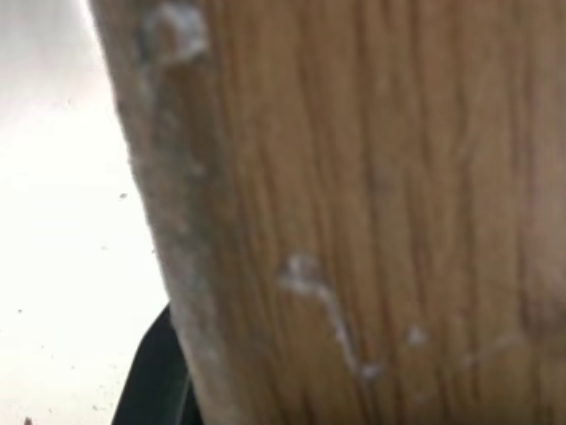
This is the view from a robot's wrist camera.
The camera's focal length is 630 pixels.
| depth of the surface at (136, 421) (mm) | 70 |
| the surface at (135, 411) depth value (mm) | 72 |
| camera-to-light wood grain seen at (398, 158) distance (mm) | 52 |
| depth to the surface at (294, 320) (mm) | 59 |
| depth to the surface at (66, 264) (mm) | 170 |
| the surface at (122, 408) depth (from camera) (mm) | 73 |
